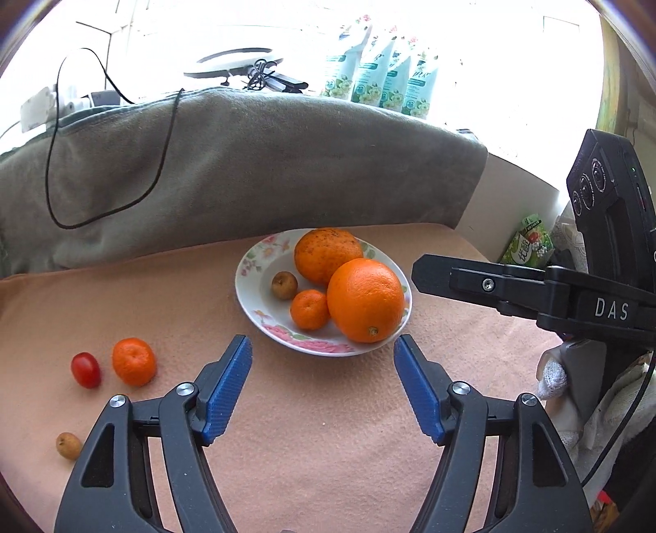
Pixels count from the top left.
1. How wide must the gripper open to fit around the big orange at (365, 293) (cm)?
6.0 cm
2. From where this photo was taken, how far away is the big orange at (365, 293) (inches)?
7.1 in
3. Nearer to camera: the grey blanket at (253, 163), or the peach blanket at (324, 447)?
The peach blanket
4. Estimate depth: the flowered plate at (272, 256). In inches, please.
11.0 in
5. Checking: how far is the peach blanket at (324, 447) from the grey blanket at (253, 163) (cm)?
26.4 cm
